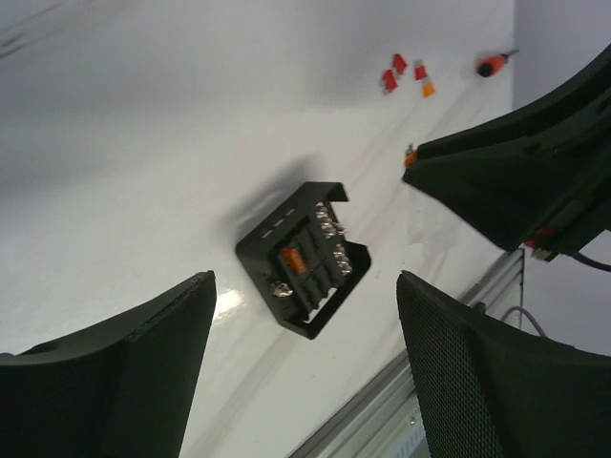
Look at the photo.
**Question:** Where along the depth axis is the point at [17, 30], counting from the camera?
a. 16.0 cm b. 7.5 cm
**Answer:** a. 16.0 cm

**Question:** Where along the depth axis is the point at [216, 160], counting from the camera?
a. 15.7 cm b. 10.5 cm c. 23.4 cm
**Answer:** c. 23.4 cm

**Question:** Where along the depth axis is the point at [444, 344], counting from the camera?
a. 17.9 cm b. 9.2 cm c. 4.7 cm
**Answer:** b. 9.2 cm

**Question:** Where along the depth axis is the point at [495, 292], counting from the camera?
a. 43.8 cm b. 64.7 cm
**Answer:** b. 64.7 cm

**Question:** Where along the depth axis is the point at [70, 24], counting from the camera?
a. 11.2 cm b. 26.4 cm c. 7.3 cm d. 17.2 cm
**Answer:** d. 17.2 cm

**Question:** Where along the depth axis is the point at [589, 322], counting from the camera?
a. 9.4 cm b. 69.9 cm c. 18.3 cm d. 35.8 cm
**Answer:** b. 69.9 cm

